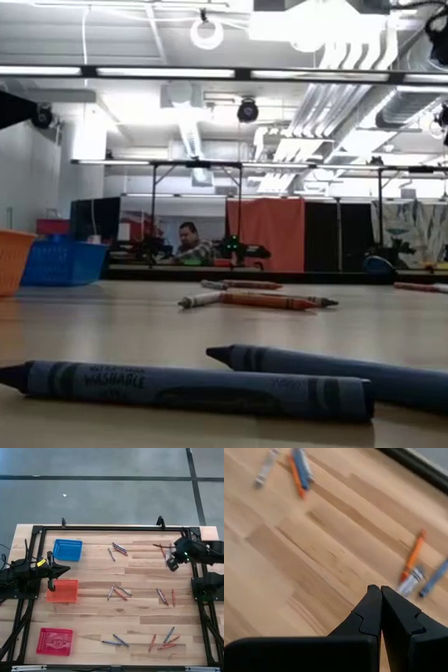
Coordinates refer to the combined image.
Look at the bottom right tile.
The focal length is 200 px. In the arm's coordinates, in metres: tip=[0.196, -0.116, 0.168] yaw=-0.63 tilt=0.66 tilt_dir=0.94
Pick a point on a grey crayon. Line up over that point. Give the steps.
Grey crayon: pixel (410, 580)
Where the gripper would land: (371, 612)
Error right in the image ≈ 0.059 m
Error up in the image ≈ 0.047 m
Image right, in the arm's axes = (cos(yaw), sin(yaw)) = (cos(-0.63), sin(-0.63)) = (0.808, -0.589)
Image up, in the arm's axes = (-sin(yaw), cos(yaw)) = (0.589, 0.808)
Move = error right · image right + error up · image up = 0.059 · (0.808, -0.589) + 0.047 · (0.589, 0.808) = (0.075, 0.003) m
Target = tip + move = (0.196, -0.116) + (0.075, 0.003) = (0.271, -0.113) m
Distance to move = √(0.075² + 0.003²) = 0.075 m
Lined up before moving (within 0.02 m)? 0.075 ≥ 0.02, so no
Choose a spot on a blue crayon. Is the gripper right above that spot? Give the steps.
Blue crayon: pixel (438, 572)
Where the gripper would land: (371, 612)
Error right in the image ≈ 0.102 m
Error up in the image ≈ 0.058 m
Image right, in the arm's axes = (cos(yaw), sin(yaw)) = (cos(-0.63), sin(-0.63)) = (0.808, -0.589)
Image up, in the arm's axes = (-sin(yaw), cos(yaw)) = (0.589, 0.808)
Move = error right · image right + error up · image up = 0.102 · (0.808, -0.589) + 0.058 · (0.589, 0.808) = (0.117, -0.013) m
Target = tip + move = (0.196, -0.116) + (0.117, -0.013) = (0.313, -0.129) m
Distance to move = √(0.117² + (-0.013)²) = 0.118 m
Lined up (within 0.02 m)? 0.118 ≥ 0.02, so no
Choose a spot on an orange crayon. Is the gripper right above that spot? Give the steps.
Orange crayon: pixel (413, 557)
Where the gripper would land: (371, 612)
Error right in the image ≈ 0.064 m
Error up in the image ≈ 0.082 m
Image right, in the arm's axes = (cos(yaw), sin(yaw)) = (cos(-0.63), sin(-0.63)) = (0.808, -0.589)
Image up, in the arm's axes = (-sin(yaw), cos(yaw)) = (0.589, 0.808)
Move = error right · image right + error up · image up = 0.064 · (0.808, -0.589) + 0.082 · (0.589, 0.808) = (0.100, 0.029) m
Target = tip + move = (0.196, -0.116) + (0.100, 0.029) = (0.296, -0.087) m
Distance to move = √(0.100² + 0.029²) = 0.104 m
Lined up (within 0.02 m)? 0.104 ≥ 0.02, so no
